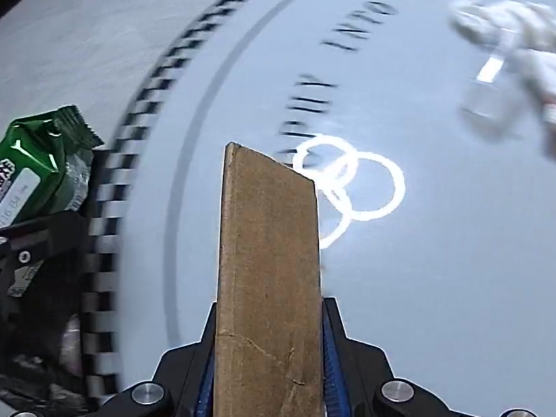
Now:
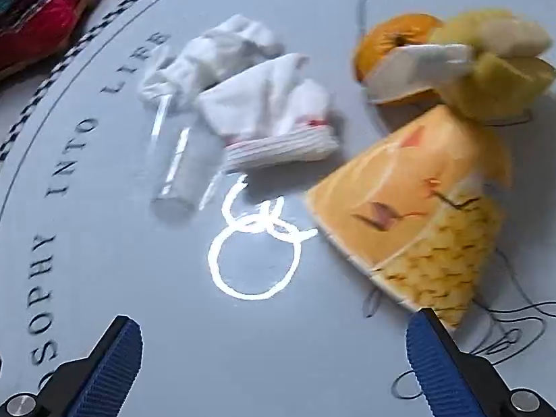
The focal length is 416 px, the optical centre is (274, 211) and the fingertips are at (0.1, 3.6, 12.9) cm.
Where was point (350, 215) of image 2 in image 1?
out of view
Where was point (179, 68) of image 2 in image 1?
[502, 16]
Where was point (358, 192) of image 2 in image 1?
out of view
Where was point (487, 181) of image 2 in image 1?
out of view
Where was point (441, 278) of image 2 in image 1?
out of view
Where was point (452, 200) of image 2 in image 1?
out of view
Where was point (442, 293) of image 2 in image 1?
out of view
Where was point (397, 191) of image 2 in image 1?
out of view
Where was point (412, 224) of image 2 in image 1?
out of view
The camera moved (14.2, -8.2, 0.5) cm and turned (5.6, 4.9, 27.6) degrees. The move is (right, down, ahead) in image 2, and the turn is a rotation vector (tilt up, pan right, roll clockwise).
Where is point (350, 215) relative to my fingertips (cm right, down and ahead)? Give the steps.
Same point in image 1: out of view, so can't triangulate
Depth by eye ≈ 18.8 cm
Right of the camera = (x - centre x) × depth / focal length = (350 - 274) × 18.8 / 416 = 3.4 cm
Down from the camera = (y - centre y) × depth / focal length = (215 - 211) × 18.8 / 416 = 0.2 cm
From the fingertips = (right, down, depth) - fingertips = (3.4, 0.2, 18.8) - (0.1, 3.6, 12.9) = (3.3, -3.4, 5.9) cm
Between the fingers? no
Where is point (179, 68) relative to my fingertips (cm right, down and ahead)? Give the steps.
Same point in image 1: (502, 16)
Lens distortion: too large to triangulate
Depth by eye ≈ 28.8 cm
Right of the camera ≈ -7.0 cm
Down from the camera ≈ -10.6 cm
From the fingertips = (right, down, depth) - fingertips = (-7.0, -10.6, 28.8) - (0.1, 3.6, 12.9) = (-7.1, -14.2, 15.9) cm
Between the fingers? no
